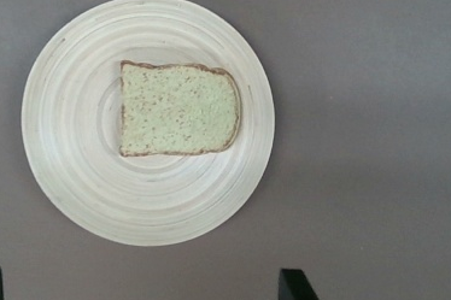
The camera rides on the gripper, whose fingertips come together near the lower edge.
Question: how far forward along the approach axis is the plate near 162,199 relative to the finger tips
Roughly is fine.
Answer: 0.41 m.

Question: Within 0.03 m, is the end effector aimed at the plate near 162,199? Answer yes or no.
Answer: No.

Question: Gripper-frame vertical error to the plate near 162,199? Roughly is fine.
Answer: Down by 0.07 m.

